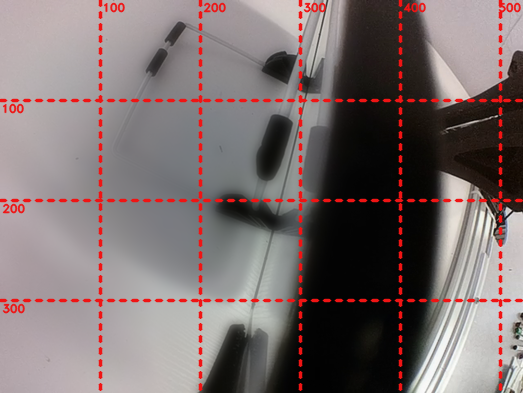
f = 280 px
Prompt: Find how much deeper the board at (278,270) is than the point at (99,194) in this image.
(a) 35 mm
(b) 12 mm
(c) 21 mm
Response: a

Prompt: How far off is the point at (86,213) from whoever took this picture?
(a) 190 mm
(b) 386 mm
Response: a

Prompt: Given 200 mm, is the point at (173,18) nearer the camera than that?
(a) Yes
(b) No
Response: b

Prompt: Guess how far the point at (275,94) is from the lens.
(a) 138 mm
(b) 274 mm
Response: b

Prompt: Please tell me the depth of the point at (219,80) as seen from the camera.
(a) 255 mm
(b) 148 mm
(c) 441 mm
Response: a

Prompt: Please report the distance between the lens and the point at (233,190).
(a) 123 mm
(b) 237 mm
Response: b

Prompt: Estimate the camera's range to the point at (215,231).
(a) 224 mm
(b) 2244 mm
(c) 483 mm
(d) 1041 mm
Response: a

